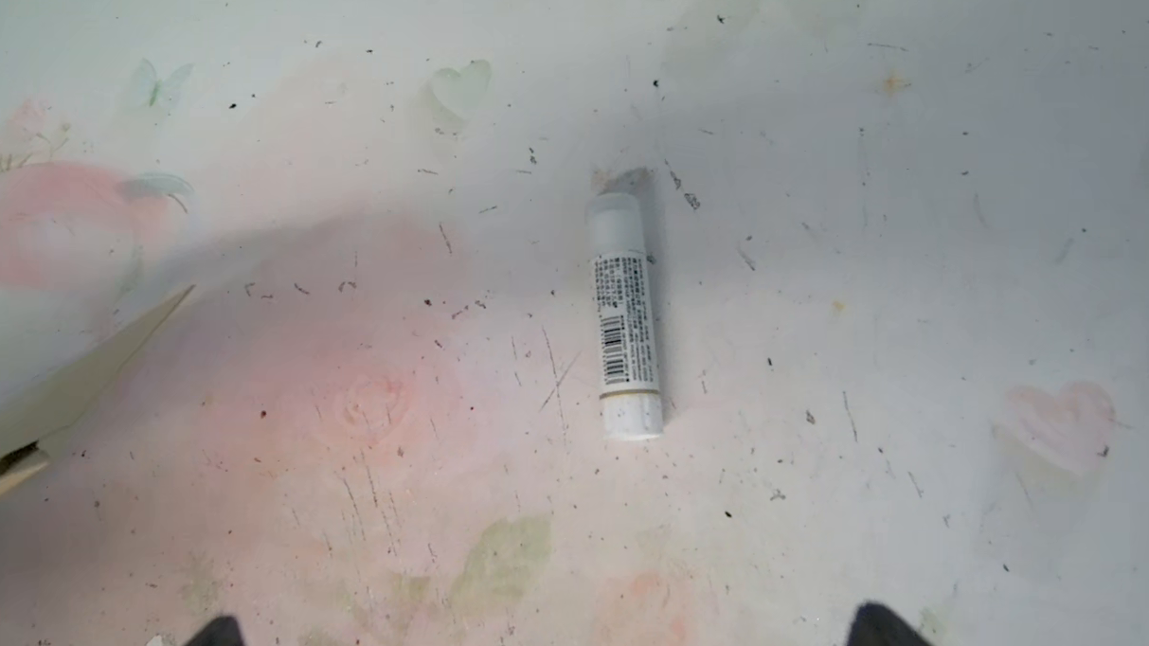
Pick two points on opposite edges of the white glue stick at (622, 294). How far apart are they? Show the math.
Physical size: about 10.0 cm
Endpoints: (614, 189), (634, 441)
Size in pixels = sqrt((634 - 614)^2 + (441 - 189)^2) = 253 px
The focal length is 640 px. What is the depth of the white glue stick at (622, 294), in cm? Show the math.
Distance from the camera = focal length * physical size / size in pixels = 640 * 10.0 / 253 = 25.3 cm
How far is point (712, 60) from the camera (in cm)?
31.6
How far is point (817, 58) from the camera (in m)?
0.304
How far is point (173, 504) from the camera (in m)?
0.310
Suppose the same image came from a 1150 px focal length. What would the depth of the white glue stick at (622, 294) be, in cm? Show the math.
Distance from the camera = focal length * physical size / size in pixels = 1150 * 10.0 / 253 = 45.5 cm
